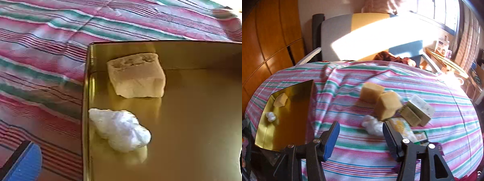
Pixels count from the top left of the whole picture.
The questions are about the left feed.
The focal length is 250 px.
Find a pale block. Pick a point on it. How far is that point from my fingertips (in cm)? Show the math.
Where the fingertips would meet: at (139, 135), depth ≈ 13.1 cm
Pale block: at (138, 77), depth ≈ 31.0 cm
Forward = object depth - fingertip depth = 31.0 - 13.1 = 17.9 cm
Right of the fingertips ≈ -0.2 cm
Down from the fingertips ≈ -2.8 cm
Straight-line distance = √(forward² + right² + down²) = √(17.9² + (-0.2)² + (-2.8)²) = 18.1 cm
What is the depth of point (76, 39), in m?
0.419
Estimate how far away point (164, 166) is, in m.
0.256
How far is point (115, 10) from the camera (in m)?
0.507
